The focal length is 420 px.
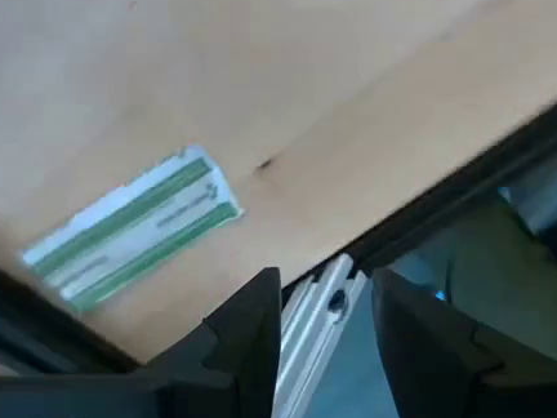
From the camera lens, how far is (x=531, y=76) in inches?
6.06

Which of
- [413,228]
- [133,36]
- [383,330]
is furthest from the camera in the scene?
[413,228]

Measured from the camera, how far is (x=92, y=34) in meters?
0.134

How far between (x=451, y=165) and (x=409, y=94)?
3.8cm

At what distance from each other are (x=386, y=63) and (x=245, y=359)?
0.121m

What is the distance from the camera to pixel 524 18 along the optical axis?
5.64 inches

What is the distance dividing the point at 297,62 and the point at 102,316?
0.462 feet

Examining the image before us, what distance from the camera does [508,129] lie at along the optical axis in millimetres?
164

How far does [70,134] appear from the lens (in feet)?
0.491

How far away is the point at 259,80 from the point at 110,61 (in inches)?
1.94

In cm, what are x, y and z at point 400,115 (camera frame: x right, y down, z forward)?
(4.6, -3.5, 15.7)

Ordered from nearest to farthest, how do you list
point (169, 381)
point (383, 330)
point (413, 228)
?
1. point (169, 381)
2. point (383, 330)
3. point (413, 228)

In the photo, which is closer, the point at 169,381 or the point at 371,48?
the point at 169,381

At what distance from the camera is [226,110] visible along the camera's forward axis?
0.150m

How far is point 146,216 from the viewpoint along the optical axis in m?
0.169

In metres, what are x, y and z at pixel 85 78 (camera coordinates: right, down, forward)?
(-0.064, -0.043, 0.141)

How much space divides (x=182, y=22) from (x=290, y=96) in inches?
1.68

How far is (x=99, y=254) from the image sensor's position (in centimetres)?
17.6

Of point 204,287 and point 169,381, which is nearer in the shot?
point 169,381

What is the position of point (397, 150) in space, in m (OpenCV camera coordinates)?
(0.047, -0.023, 0.164)

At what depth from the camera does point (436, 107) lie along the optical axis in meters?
0.157

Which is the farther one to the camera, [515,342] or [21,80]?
[21,80]

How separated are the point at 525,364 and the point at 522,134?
13.5cm
